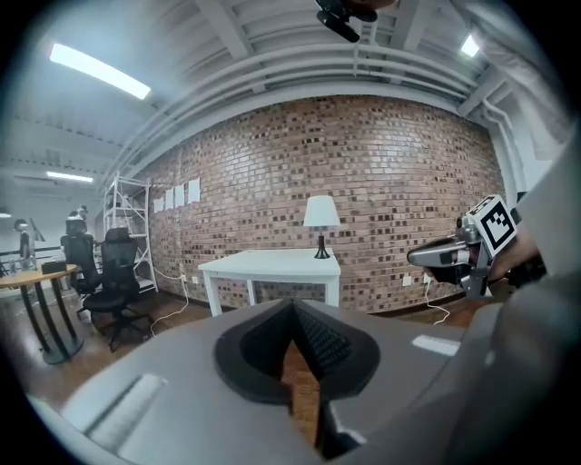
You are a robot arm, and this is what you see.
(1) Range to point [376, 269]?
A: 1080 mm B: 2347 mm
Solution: A
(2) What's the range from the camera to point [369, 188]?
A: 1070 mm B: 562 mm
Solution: A
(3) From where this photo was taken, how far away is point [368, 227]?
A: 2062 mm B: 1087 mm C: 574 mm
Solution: B
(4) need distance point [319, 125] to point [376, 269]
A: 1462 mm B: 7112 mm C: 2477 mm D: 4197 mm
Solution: A
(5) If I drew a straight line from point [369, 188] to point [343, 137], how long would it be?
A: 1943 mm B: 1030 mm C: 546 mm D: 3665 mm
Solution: C
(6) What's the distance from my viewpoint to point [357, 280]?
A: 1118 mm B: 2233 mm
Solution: A
